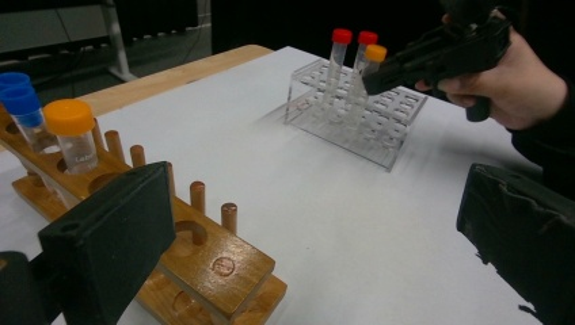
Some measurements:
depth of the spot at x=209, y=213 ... 272 mm
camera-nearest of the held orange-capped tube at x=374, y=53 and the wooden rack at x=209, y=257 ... the wooden rack
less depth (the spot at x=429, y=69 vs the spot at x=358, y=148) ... the spot at x=429, y=69
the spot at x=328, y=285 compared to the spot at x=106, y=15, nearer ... the spot at x=328, y=285
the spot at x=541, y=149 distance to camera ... 330 mm
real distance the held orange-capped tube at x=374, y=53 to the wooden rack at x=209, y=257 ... 264 mm
